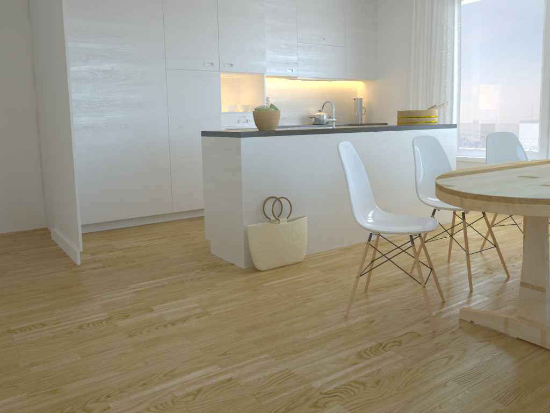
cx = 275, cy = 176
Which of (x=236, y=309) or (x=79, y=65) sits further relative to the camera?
(x=79, y=65)

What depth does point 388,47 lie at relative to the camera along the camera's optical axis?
21.3ft

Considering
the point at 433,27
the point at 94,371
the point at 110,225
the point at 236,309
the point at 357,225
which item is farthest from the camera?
the point at 433,27

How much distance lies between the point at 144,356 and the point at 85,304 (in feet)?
2.62

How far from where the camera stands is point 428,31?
5.83 meters

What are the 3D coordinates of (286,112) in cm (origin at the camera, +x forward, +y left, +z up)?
(633, -15, 85)

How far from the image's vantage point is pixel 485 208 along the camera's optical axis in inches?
71.1

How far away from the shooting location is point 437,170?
3245 mm

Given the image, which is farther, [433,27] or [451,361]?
[433,27]

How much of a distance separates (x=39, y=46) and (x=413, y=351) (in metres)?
3.98

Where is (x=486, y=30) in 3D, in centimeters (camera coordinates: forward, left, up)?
(540, -240, 165)

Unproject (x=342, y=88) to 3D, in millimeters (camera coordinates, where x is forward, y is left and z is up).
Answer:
(6853, -972, 1259)

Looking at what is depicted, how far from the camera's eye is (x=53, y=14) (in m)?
3.54

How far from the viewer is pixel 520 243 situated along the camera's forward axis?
12.5 ft

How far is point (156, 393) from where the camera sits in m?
1.81

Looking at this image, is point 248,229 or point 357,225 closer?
point 248,229

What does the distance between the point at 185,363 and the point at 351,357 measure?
715 millimetres

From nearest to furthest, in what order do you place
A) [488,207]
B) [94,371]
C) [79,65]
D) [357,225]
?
[488,207], [94,371], [357,225], [79,65]

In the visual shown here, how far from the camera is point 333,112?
3.73 m

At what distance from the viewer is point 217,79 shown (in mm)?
5055

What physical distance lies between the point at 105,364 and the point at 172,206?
9.54ft

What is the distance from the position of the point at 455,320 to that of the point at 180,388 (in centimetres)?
140

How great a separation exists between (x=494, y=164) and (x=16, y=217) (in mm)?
4250
